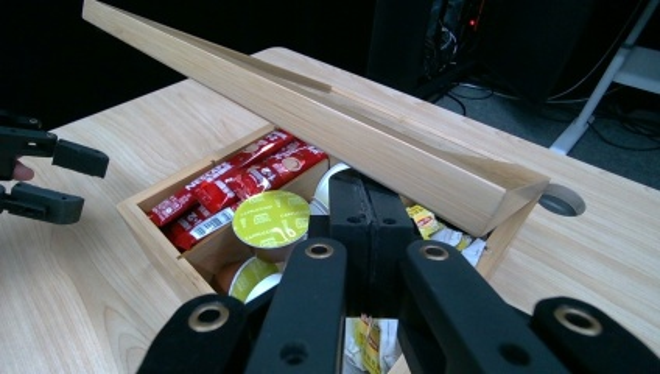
The point at (53,97) or the point at (103,209), farther from camera? Reply in plain English.
Answer: The point at (53,97), I'd say.
Give the depth of the point at (361,56) relative to the camera. [millimeters] Reply in plain English.
Answer: About 1464 mm from the camera.
Find the distance between the point at (193,317) and the camera. [millimeters] Reply in plain English.
Answer: 56 mm or so.
What is the distance between the camera and the point at (167,100), in millimeters? Reply in plain English.
Answer: Roughly 518 mm from the viewpoint.
How far into the scene is the point at (139,131), counting from the camera, in millimeters? Reply in plain English.
Answer: Roughly 457 mm from the viewpoint.
Camera-to-point at (439,21) range, in millimeters? Reply in plain English.
Answer: Approximately 1566 mm.
What's the 3D distance the point at (193,317) to the point at (103,209), in millimeters? Reply in plain English.
Answer: Best guess: 365 mm.
Distance of the point at (167,100) relative to the point at (139,131), in millimeters? Reply in plain English.
Answer: They're about 85 mm apart.
